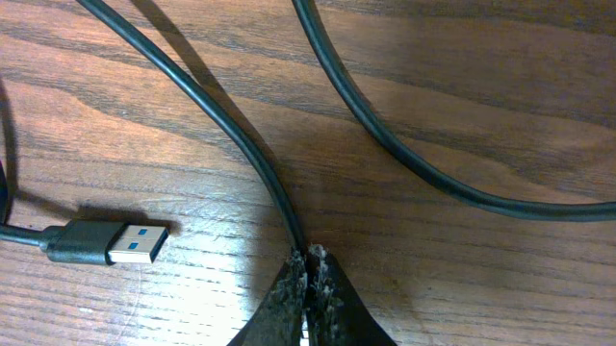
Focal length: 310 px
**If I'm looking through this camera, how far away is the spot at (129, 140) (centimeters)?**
The estimated depth of the spot at (129, 140) from the camera is 10 centimeters.

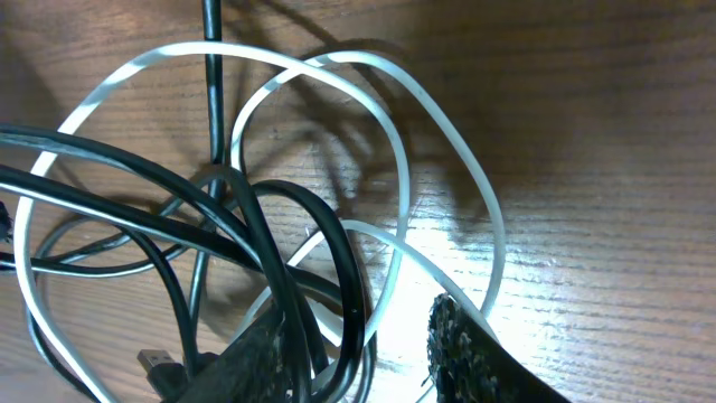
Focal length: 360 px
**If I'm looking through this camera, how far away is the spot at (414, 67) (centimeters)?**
The estimated depth of the spot at (414, 67) from the camera is 10 centimeters.

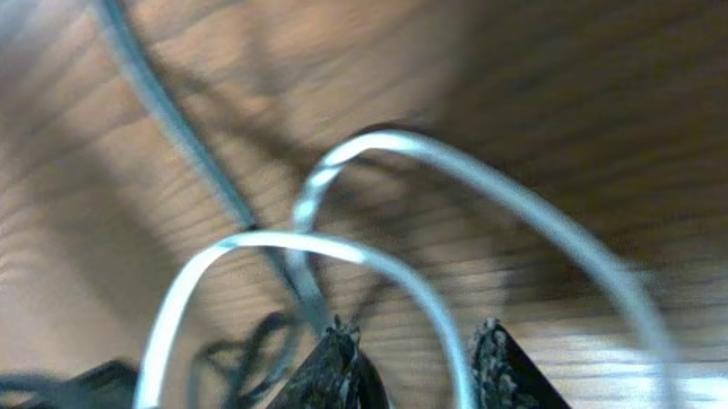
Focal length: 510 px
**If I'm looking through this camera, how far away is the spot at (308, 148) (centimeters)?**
The estimated depth of the spot at (308, 148) from the camera is 12 centimeters.

